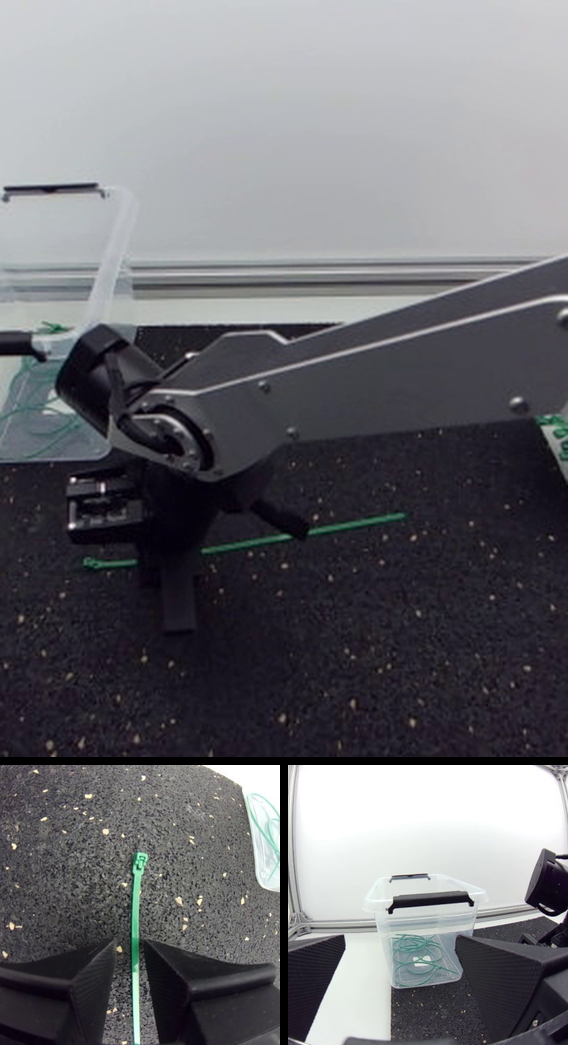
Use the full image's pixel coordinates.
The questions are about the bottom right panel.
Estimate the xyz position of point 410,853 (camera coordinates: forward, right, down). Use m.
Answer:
(0.587, -0.058, -0.178)

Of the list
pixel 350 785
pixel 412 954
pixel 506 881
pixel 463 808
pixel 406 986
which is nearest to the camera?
pixel 412 954

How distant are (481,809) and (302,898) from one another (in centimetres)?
77.6

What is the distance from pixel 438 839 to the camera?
59.3 cm

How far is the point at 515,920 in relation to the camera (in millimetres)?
649

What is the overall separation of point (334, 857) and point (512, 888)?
0.726 m

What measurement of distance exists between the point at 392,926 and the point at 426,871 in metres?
0.399

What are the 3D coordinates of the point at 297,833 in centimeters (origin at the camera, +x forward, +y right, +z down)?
(48.1, -47.5, -26.2)

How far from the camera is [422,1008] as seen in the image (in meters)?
0.254

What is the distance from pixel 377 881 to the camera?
431 mm

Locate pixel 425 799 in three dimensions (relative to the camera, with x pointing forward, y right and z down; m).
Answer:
(0.546, 0.005, -0.371)

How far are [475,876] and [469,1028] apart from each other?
544 mm

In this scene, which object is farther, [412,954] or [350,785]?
[350,785]

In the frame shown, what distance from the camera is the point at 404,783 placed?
20.27 inches

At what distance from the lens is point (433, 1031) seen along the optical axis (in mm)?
207

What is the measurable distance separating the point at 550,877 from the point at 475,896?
11.4cm

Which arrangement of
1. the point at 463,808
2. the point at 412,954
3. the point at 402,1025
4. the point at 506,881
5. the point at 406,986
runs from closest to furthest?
the point at 402,1025
the point at 412,954
the point at 406,986
the point at 463,808
the point at 506,881

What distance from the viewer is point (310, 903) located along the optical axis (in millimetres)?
561

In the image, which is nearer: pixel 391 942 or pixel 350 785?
pixel 391 942

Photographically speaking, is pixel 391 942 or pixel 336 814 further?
pixel 336 814

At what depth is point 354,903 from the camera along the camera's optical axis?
0.595 meters

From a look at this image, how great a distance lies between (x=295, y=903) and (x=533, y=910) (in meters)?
0.996

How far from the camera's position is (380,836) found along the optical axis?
21.73 inches
